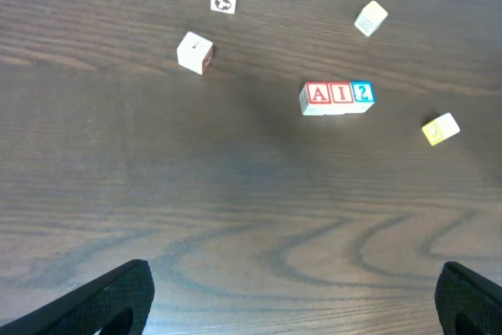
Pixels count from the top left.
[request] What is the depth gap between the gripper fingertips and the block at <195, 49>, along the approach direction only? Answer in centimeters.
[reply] 30.2
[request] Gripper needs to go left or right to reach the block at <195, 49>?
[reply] left
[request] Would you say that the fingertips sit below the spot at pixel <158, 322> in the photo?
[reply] no
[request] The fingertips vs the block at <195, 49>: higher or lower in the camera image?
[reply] lower
